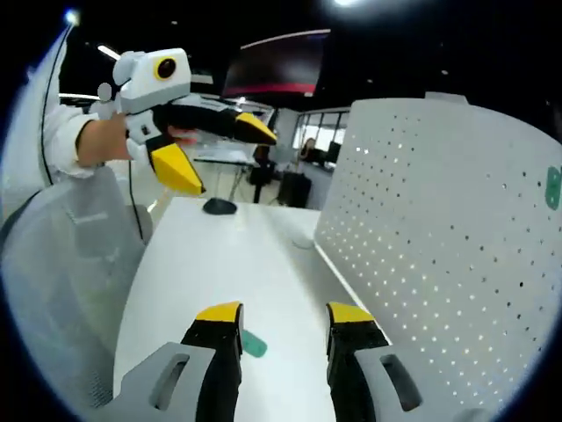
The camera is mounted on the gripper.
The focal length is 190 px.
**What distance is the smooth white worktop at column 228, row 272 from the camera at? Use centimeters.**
The camera is 30.7 cm from the smooth white worktop at column 228, row 272.

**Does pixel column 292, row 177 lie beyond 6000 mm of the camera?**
No

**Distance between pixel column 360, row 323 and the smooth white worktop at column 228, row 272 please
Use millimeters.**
I'd say 271 mm.

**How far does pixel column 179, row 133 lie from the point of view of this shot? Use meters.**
Somewhere near 0.191 m.

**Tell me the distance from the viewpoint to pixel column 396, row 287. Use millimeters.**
230 mm, roughly.

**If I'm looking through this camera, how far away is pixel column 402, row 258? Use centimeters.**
Maybe 22.9 cm.

